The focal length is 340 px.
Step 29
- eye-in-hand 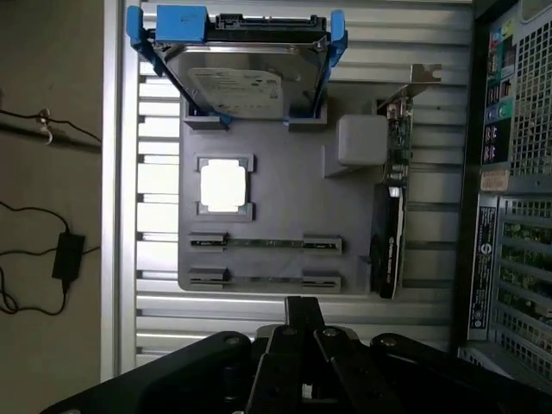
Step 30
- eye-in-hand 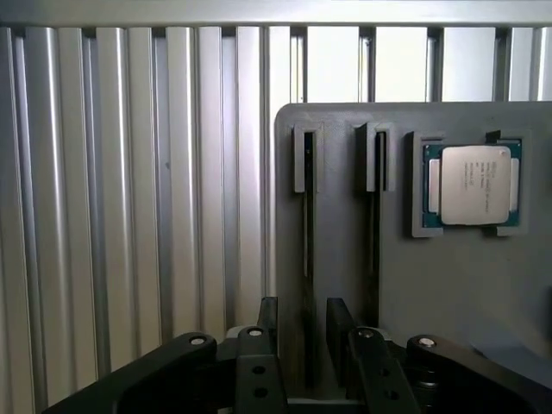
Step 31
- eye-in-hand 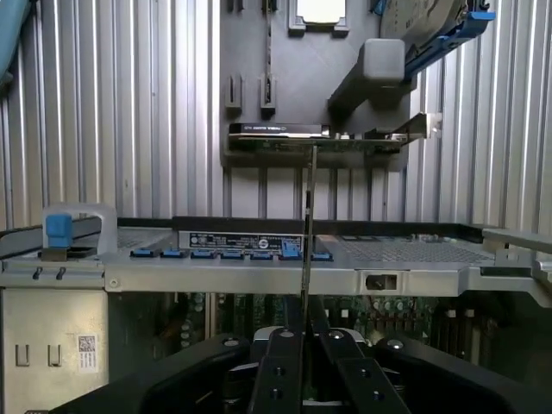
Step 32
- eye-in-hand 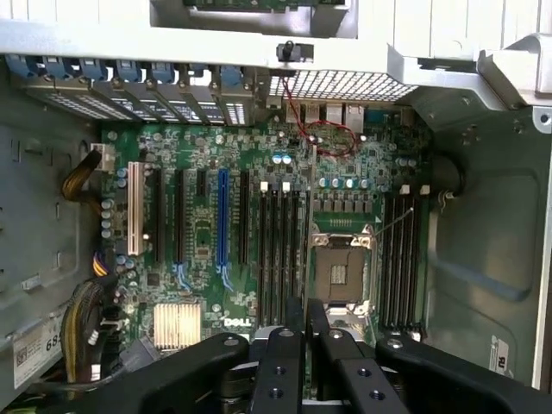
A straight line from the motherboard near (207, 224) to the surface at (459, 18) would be 34.3 cm long.
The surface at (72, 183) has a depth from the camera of 25.7 cm.
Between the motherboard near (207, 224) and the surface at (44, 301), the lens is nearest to the surface at (44, 301).
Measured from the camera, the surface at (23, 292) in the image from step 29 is 123.6 cm away.
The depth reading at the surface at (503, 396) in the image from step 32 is 7.5 cm.
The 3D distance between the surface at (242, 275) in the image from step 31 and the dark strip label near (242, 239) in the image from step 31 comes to 15.1 cm.
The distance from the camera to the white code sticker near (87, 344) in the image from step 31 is 21.5 cm.
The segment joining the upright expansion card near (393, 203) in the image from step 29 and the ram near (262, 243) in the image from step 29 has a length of 13.3 cm.
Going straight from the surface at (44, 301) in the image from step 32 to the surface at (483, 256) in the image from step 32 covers 34.4 cm.
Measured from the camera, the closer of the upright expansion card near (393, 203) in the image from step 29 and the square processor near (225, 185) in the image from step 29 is the upright expansion card.
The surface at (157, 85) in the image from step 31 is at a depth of 36.5 cm.
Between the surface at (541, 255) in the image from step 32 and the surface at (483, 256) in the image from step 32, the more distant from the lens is the surface at (483, 256) in the image from step 32.
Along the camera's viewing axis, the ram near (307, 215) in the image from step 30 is 19.3 cm out.
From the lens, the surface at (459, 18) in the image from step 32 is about 35.8 cm away.
